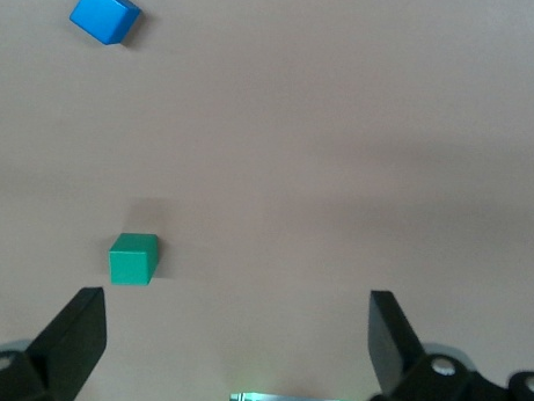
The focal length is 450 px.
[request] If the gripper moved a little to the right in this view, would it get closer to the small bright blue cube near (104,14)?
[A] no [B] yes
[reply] A
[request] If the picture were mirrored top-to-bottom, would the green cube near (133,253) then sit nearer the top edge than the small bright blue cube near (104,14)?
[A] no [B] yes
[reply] B
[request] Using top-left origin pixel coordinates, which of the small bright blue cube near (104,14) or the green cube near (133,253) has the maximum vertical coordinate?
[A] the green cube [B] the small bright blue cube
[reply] A
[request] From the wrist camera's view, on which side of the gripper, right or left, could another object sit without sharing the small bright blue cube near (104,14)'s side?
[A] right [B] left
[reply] A
